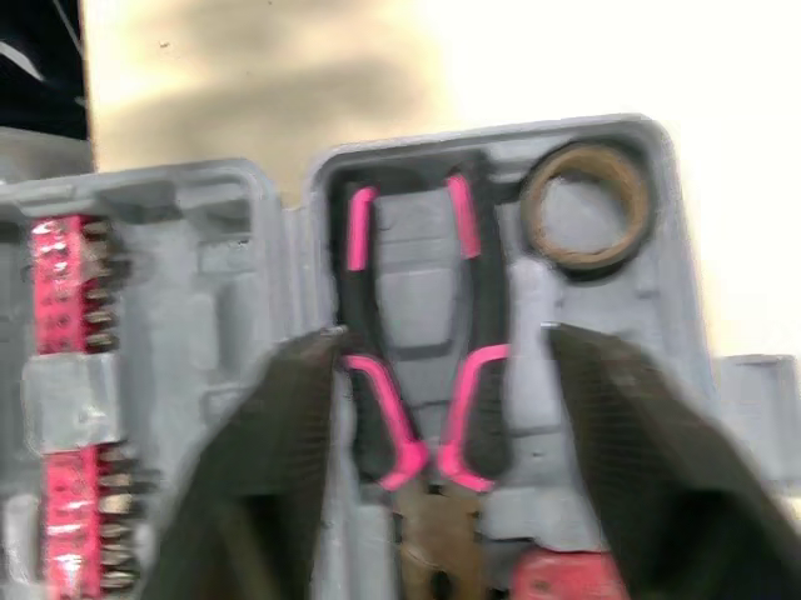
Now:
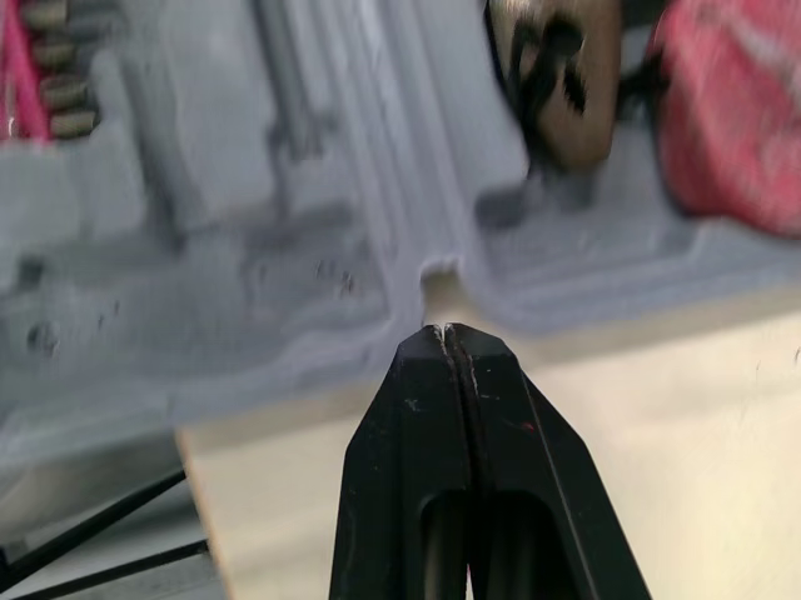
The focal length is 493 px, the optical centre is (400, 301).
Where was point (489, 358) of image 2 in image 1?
on the gripper
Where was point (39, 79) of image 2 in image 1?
[99, 549]
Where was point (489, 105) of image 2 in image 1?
out of view
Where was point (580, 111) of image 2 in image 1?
out of view
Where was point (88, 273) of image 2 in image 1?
out of view
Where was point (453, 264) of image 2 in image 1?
out of view
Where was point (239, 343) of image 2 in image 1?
out of view
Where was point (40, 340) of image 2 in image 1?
out of view
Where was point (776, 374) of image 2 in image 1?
out of view
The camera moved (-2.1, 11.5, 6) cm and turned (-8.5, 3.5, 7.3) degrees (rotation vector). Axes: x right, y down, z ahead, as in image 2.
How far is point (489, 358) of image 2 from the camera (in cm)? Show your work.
Same point in image 1: it moves with the camera, so can't triangulate
Depth: about 7.8 cm
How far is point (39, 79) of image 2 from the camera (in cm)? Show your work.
Same point in image 1: (99, 549)
Lens distortion: small
With the camera's turn undone = (99, 549) rotated by (8.5, -3.5, -7.3) degrees = (107, 506)
Parallax in y = 506 - 79 = 427 px
Pixels from centre = 506 - 301 = 205 px
Depth = (focal length * move down - pixels from centre * move ahead) / parallax = (493 * 11.5 - 205 * 6) / 427 = (5669.5 - 1230) / 427 = 4439.5 / 427 = 10.4 cm
